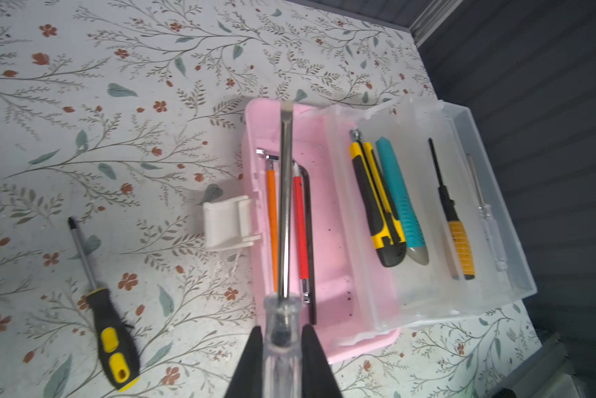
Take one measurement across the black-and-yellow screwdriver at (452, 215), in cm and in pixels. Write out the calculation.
Actual size ≈ 15.4 cm
Opposite edges: (428, 138), (472, 278)
Size in the image = √((472 - 428)² + (278 - 138)²) = 147 px
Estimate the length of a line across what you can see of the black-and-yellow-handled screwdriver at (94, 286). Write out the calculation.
Actual size ≈ 15.7 cm
Opposite edges: (72, 218), (128, 387)
Size in the image = √((128 - 72)² + (387 - 218)²) = 178 px
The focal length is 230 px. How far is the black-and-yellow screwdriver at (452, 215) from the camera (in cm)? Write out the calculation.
Distance = focal length · actual size / size in the image = 230 · 15.4 / 147 = 24.1 cm
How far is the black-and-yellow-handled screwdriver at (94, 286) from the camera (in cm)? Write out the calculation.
Distance = focal length · actual size / size in the image = 230 · 15.7 / 178 = 20.3 cm
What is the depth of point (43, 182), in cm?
23.1
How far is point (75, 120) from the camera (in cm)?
25.7
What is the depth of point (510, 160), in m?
0.502
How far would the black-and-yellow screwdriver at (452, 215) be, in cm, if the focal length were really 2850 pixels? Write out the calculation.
Distance = focal length · actual size / size in the image = 2850 · 15.4 / 147 = 298.6 cm
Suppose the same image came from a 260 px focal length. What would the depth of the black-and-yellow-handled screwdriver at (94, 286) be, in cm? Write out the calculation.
Distance = focal length · actual size / size in the image = 260 · 15.7 / 178 = 22.9 cm
